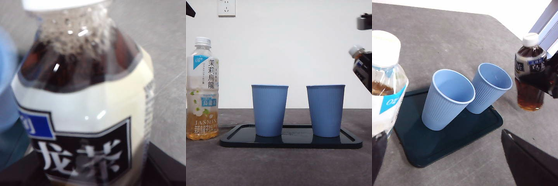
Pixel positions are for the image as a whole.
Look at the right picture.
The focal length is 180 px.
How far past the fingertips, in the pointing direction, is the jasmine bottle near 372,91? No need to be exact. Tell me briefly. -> About 2 in.
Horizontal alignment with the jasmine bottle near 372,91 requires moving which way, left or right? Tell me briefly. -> Hmm, left.
